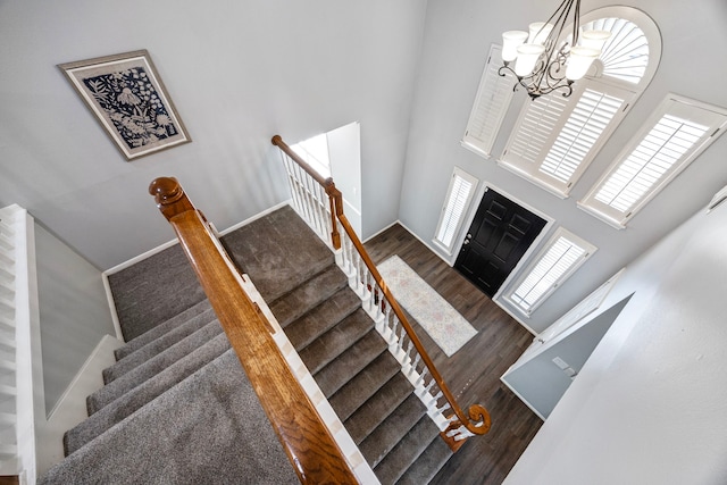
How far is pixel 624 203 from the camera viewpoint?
9.13ft

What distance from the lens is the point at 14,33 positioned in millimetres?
1569

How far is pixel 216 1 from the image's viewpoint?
2.07 m

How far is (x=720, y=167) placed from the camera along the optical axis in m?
2.16

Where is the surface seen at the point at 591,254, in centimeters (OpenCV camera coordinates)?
(257, 14, 322)

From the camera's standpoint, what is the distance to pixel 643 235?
2.76 metres

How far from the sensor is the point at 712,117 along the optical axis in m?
2.10

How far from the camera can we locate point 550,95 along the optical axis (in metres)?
2.89

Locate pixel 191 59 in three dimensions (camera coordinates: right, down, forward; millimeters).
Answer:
(-1302, -1384, 2164)

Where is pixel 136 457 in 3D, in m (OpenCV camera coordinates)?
(-1.06, 1.01, 1.34)

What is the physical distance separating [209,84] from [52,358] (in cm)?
216

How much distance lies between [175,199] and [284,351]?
4.57 ft

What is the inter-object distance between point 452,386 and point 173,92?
4464 mm

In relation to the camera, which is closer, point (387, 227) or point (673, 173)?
point (673, 173)

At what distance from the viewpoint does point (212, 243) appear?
1.51 meters

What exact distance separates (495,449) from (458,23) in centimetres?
499

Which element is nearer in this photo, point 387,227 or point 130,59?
point 130,59

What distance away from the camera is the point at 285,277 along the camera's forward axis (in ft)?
9.16

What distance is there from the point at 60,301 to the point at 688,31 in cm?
479

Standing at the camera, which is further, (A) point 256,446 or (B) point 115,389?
(B) point 115,389

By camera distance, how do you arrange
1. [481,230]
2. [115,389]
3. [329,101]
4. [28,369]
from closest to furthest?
[28,369]
[115,389]
[329,101]
[481,230]

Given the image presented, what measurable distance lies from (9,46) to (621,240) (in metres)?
4.91

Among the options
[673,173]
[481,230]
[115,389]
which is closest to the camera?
[115,389]
